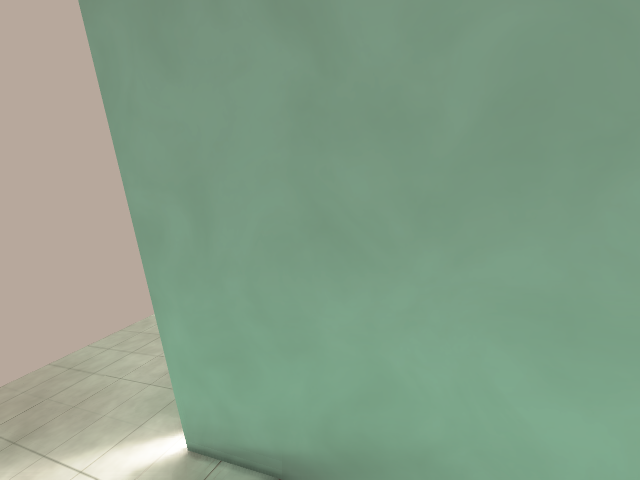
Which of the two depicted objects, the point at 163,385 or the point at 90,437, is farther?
the point at 163,385

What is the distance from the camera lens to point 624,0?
2.153ft

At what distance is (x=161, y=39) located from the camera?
1.149 meters

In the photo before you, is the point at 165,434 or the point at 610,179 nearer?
the point at 610,179

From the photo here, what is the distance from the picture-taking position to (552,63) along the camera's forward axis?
0.723 meters

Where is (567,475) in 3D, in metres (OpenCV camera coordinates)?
(0.623, 0.593, 0.890)

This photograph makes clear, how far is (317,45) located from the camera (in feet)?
3.045

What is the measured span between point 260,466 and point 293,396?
40.9 cm

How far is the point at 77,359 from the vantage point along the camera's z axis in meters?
2.777

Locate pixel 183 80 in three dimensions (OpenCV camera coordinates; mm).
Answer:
(-442, -517, 1146)

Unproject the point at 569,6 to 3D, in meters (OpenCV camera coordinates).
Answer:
(0.488, -0.457, 0.692)

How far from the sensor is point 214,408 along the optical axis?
1447 mm

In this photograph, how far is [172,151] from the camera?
1.236 metres

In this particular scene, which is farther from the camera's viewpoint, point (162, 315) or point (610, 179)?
point (162, 315)

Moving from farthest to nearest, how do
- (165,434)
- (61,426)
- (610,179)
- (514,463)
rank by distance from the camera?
(61,426) > (165,434) > (514,463) > (610,179)

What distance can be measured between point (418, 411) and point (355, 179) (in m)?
0.698

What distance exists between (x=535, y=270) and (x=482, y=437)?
495mm

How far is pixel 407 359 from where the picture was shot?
101.5cm

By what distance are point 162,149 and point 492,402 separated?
4.270 ft

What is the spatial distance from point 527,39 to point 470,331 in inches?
26.75

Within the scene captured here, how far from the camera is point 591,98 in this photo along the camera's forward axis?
708mm

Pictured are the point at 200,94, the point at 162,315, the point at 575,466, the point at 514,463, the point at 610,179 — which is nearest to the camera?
the point at 610,179

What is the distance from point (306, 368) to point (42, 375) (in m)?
2.493
